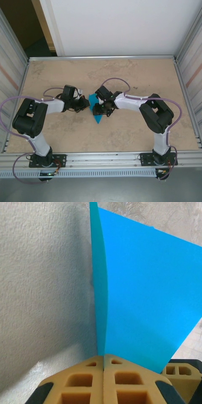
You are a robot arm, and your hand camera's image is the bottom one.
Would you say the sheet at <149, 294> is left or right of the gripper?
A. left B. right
B.
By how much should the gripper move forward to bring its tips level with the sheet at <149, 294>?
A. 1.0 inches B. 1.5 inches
A.
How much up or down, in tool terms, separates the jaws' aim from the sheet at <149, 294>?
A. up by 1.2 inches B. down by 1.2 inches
A.
